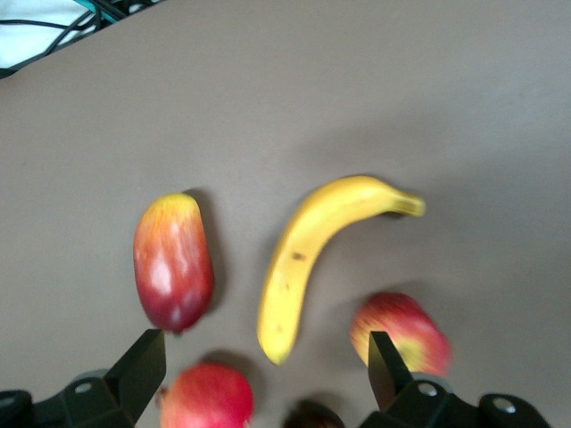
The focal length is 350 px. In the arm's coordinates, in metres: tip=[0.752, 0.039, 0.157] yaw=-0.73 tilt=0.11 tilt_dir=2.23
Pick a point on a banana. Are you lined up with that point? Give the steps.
Banana: at (350, 200)
Spot straight below the gripper: (291, 285)
Error right in the image ~ 0.048 m
Error up in the image ~ 0.068 m
Image right, in the arm's axes = (cos(yaw), sin(yaw)) = (cos(-0.73), sin(-0.73)) = (0.745, -0.667)
Image up, in the arm's axes = (-sin(yaw), cos(yaw)) = (0.667, 0.745)
Move = error right * image right + error up * image up = 0.048 * (0.745, -0.667) + 0.068 * (0.667, 0.745) = (0.081, 0.019) m
Goal = tip + move = (0.752, 0.039) + (0.081, 0.019) = (0.833, 0.058) m
Length of the move = sqrt(0.081**2 + 0.019**2) = 0.083 m
Lined up (within 0.02 m)? 0.083 >= 0.02, so no
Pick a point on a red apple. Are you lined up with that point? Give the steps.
Red apple: at (395, 314)
Spot straight below the gripper: (291, 285)
Error right in the image ~ 0.080 m
Error up in the image ~ -0.018 m
Image right, in the arm's axes = (cos(yaw), sin(yaw)) = (cos(-0.73), sin(-0.73)) = (0.745, -0.667)
Image up, in the arm's axes = (-sin(yaw), cos(yaw)) = (0.667, 0.745)
Move = error right * image right + error up * image up = 0.080 * (0.745, -0.667) + (-0.018) * (0.667, 0.745) = (0.048, -0.067) m
Goal = tip + move = (0.752, 0.039) + (0.048, -0.067) = (0.800, -0.028) m
Length of the move = sqrt(0.048**2 + (-0.067)**2) = 0.082 m
Lined up (within 0.02 m)? 0.082 >= 0.02, so no
